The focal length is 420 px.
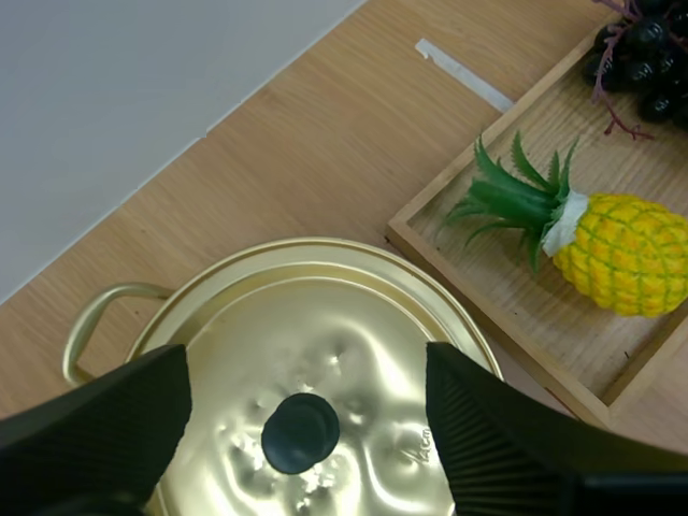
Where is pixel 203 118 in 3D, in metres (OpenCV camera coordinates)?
(-0.104, -0.096, 0.292)

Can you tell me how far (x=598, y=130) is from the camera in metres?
0.274

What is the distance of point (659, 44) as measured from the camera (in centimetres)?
23.9

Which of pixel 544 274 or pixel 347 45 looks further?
pixel 347 45

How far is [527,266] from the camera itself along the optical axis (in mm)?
251

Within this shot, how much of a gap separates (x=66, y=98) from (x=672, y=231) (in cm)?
32.5

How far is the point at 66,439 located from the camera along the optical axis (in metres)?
0.068

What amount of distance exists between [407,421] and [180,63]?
25.0 centimetres

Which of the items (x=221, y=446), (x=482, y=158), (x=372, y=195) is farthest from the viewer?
(x=372, y=195)

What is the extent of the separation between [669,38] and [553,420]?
0.273 metres

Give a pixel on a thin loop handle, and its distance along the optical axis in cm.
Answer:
[86, 323], 17.5 cm

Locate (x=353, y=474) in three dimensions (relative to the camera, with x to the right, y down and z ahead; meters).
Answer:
(0.001, 0.086, 0.163)

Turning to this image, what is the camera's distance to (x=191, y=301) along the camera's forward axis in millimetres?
184

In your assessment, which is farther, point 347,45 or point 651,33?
point 347,45

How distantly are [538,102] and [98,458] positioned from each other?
29.6 centimetres

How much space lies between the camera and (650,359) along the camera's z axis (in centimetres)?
21.7

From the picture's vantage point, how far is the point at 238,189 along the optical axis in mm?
286

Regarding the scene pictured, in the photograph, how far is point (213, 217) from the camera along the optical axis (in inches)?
11.09
